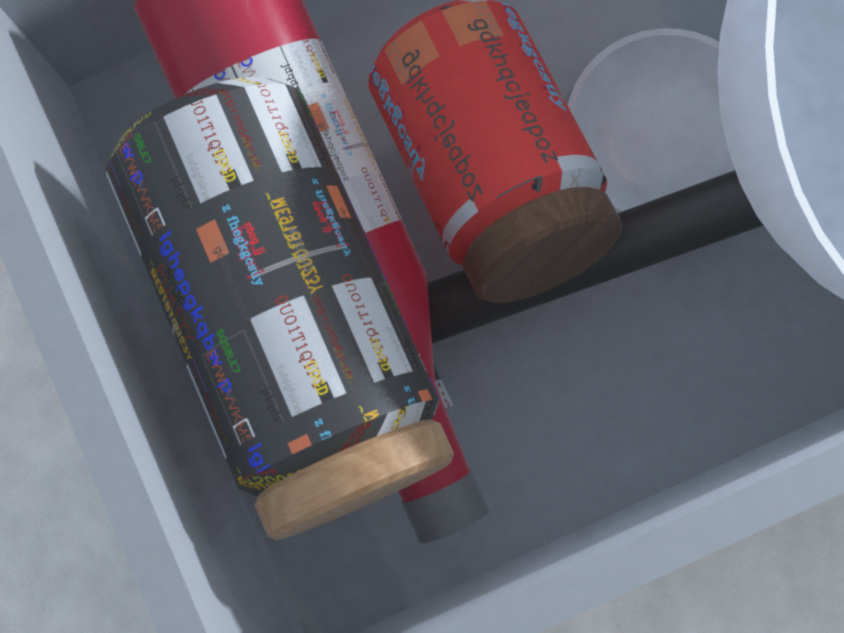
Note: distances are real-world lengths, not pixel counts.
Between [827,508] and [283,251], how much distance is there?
29.9 cm

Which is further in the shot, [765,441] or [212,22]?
[765,441]

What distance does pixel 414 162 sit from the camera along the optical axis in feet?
1.847

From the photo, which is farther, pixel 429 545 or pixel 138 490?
pixel 429 545

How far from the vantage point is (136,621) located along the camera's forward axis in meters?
0.637

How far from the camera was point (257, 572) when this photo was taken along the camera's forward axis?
0.573 metres

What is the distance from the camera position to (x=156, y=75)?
66.7 cm

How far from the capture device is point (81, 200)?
0.549 m

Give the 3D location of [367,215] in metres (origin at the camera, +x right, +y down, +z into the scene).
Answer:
(-0.020, -0.037, 0.544)

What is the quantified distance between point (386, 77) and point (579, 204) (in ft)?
0.307

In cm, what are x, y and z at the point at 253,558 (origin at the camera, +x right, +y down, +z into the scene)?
(-6.6, 9.5, 57.9)

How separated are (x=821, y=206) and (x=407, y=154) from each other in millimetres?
155

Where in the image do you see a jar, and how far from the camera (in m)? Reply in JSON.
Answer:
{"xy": [277, 302], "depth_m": 0.458}

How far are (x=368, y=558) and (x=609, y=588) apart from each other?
0.759ft

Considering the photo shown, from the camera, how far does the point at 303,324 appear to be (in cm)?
45.7

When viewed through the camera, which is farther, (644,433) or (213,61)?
(644,433)

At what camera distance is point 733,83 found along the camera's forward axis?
45.5 centimetres

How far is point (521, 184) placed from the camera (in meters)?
0.533
